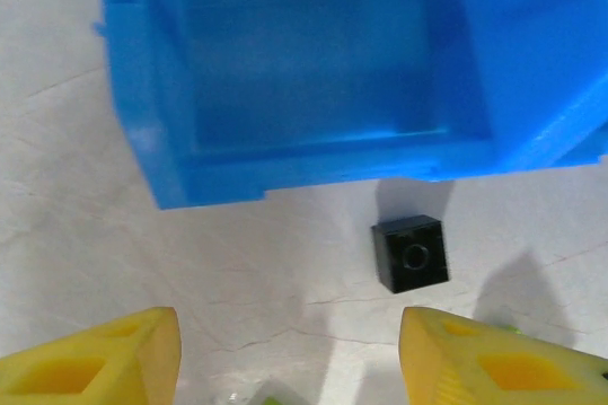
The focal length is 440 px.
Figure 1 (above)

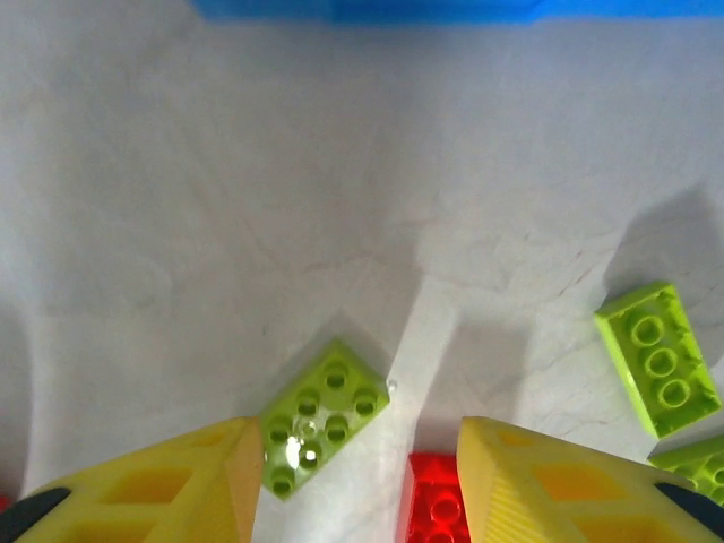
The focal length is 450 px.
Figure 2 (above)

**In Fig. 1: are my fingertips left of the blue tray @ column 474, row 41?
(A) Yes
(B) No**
(A)

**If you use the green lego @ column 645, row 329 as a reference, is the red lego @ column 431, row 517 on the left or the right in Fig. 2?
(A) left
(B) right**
(A)

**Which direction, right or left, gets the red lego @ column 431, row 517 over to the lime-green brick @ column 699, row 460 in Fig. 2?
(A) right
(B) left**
(A)

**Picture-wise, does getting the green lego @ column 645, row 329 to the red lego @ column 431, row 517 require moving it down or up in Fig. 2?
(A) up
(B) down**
(B)

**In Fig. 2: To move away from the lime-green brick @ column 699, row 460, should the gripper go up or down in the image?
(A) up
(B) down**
(A)

